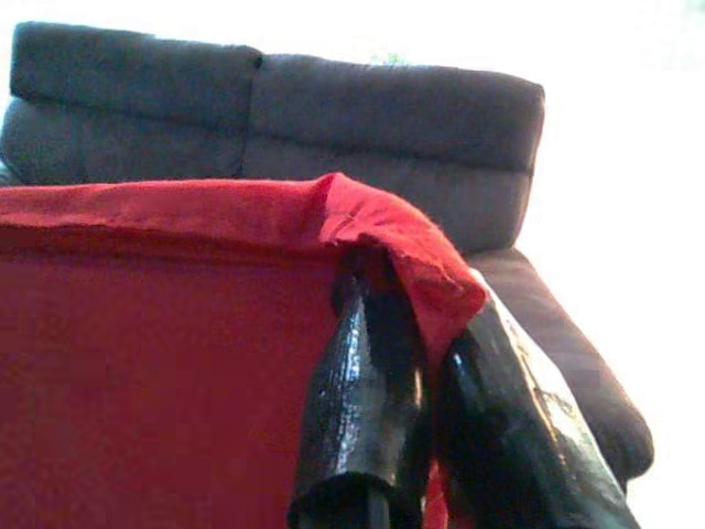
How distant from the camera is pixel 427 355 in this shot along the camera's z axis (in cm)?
6.2

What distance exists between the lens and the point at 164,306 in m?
0.113

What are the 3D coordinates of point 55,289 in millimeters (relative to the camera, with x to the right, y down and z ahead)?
(-81, 8, 121)

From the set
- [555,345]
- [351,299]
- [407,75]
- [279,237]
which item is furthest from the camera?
[407,75]

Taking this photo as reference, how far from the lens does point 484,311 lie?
0.062 metres

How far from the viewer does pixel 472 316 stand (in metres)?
0.061

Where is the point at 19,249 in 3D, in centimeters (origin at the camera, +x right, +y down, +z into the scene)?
(-9.2, -0.3, 12.3)

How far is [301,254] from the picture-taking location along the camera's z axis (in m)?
0.101

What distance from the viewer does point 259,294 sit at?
106 mm

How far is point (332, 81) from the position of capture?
95.4 centimetres

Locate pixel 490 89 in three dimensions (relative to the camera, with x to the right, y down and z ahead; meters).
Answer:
(0.281, -0.347, 0.913)

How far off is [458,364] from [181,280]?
3.10 inches

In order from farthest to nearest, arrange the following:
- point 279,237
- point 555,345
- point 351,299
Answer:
point 555,345 > point 279,237 > point 351,299

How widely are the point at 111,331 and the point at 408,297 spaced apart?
8.9 cm

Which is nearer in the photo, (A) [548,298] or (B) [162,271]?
(B) [162,271]

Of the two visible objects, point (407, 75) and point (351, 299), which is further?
point (407, 75)

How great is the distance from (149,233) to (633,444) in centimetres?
56.4

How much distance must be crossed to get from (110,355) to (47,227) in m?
0.037

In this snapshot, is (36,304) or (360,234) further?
(36,304)

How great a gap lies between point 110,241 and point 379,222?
7.6 cm

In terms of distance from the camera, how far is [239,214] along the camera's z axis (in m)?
0.103

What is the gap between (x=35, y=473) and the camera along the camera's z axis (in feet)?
0.378
